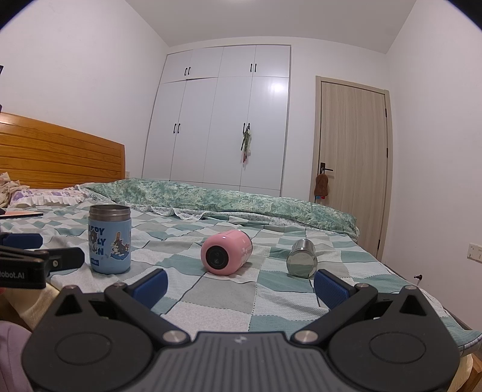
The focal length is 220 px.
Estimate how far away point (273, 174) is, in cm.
235.5
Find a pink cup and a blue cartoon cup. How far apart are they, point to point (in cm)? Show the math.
Pink cup: pixel (226, 256), depth ≈ 40.7 cm
Blue cartoon cup: pixel (110, 239), depth ≈ 32.1 cm
Gap across the image ≈ 19.2 cm
Depth gap = 40.7 − 32.1 = 8.6 cm
Total distance = √(gap across the image² + depth gap²) = √(19.2² + 8.6²) = 21.0 cm
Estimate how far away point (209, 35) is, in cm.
229.6
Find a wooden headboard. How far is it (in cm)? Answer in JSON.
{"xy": [57, 157], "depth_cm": 128.0}
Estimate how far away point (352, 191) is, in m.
2.196
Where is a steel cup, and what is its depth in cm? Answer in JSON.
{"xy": [302, 262], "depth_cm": 43.6}
